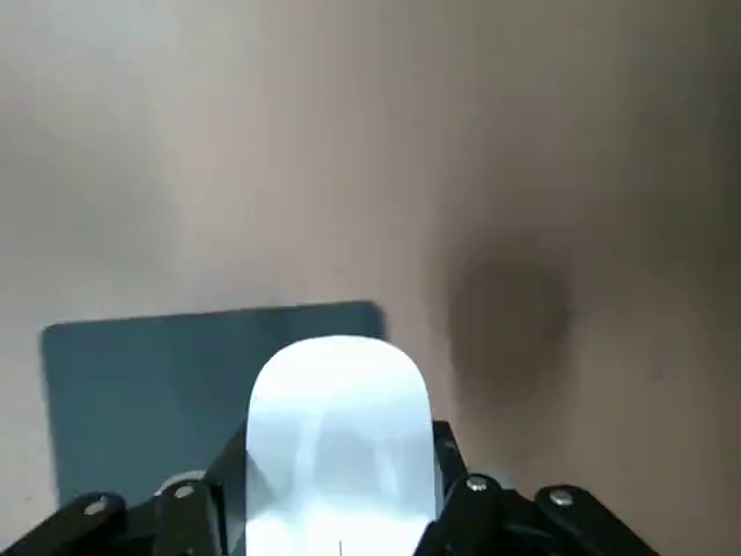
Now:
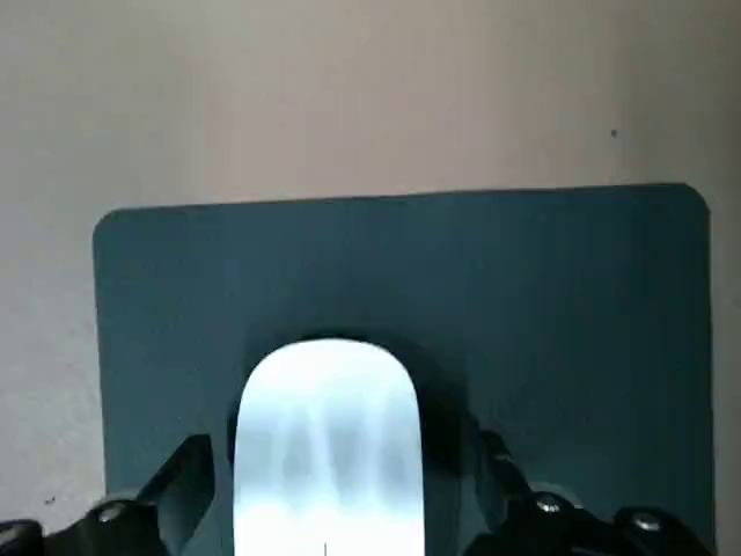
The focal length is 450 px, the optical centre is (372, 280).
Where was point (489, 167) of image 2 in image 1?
[272, 290]
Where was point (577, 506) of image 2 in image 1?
on the gripper
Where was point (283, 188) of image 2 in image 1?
[155, 306]
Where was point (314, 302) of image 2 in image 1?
[177, 373]
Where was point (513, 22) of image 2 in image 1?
[281, 204]
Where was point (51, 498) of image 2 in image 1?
[30, 497]
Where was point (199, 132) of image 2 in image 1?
[105, 274]
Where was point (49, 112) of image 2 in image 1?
[16, 264]
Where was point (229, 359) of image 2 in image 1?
[131, 408]
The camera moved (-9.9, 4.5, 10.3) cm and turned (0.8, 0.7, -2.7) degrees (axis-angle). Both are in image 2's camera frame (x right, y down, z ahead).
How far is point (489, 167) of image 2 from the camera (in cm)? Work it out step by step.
In image 1: (272, 290)
Lens distortion: small
Corrected for the turn = (272, 290) rotated by (-0.8, -0.7, 2.7) degrees = (266, 291)
Shift in x = 266 - 489 = -223 px
Pixels from centre = 266 - 372 = -106 px
Depth = (focal length × move right - pixels from centre × move ahead) / shift = (450 × (-9.9) - (-106) × 10.3) / (-223) = (-4455 - (-1091.8)) / (-223) = -3363.2 / (-223) = 15.1 cm
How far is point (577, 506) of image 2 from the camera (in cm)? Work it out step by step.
In image 1: it moves with the camera, so can't triangulate
Depth by eye ≈ 9.6 cm
